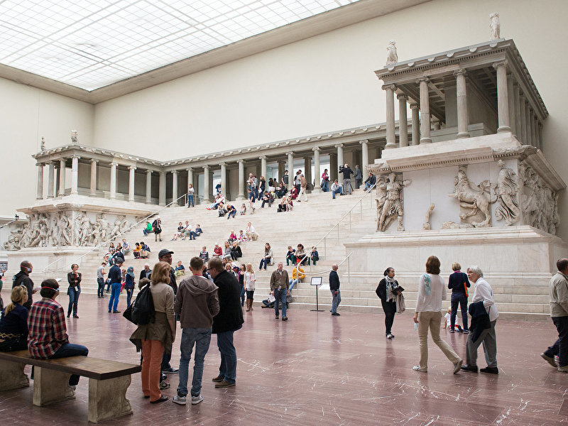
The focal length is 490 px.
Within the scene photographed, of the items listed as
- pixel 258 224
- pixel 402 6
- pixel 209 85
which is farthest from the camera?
pixel 209 85

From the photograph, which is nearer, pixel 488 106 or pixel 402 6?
pixel 488 106

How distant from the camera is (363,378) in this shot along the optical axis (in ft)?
21.7

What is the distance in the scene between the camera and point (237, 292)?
6.31m

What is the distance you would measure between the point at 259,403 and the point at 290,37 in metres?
35.7

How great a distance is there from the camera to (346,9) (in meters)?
33.7

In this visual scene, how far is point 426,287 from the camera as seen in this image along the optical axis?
6941 mm

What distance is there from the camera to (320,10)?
34.5 m

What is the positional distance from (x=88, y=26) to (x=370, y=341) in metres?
36.0

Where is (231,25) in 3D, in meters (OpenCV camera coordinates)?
(-4.01, -14.17, 36.81)

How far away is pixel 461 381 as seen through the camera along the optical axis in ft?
21.1

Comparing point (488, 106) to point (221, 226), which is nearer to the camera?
point (488, 106)

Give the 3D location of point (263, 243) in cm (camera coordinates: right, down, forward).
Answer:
(-96, 147, 2314)

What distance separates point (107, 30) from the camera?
37406 mm

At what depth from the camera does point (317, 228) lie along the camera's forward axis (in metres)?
23.5

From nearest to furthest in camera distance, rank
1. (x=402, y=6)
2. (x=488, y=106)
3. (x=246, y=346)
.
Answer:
(x=246, y=346) → (x=488, y=106) → (x=402, y=6)

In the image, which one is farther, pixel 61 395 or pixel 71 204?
pixel 71 204

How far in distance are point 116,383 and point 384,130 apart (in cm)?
2668

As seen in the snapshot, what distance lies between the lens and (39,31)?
37594mm

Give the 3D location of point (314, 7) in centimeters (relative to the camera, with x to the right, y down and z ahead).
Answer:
(217, -1444, 3416)

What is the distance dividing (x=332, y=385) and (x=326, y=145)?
2686 centimetres

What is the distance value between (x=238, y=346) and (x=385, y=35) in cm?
2928

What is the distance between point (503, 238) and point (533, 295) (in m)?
2.19
